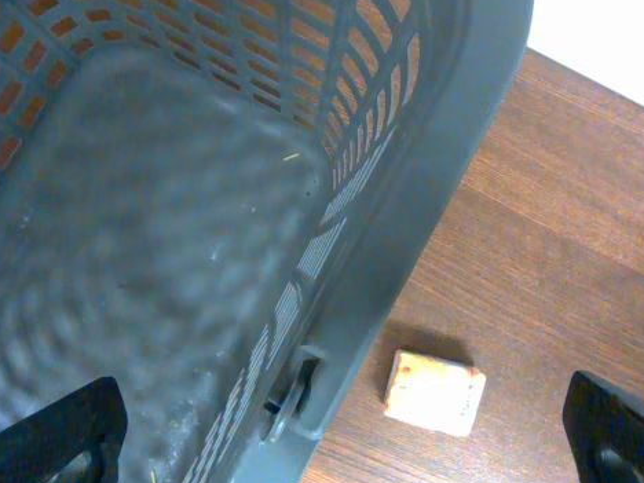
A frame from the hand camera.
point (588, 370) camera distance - 15 inches.
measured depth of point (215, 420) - 14 inches.
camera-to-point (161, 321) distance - 15 inches.
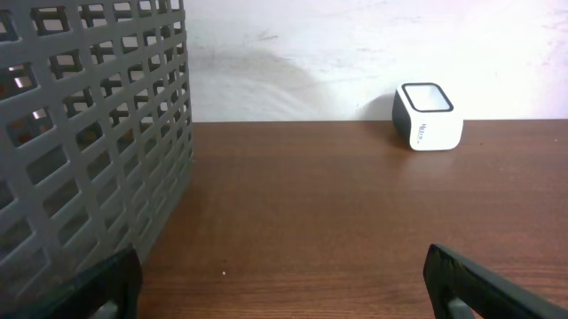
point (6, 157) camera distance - 5 inches.
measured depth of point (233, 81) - 24 inches.
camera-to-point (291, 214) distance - 15 inches.
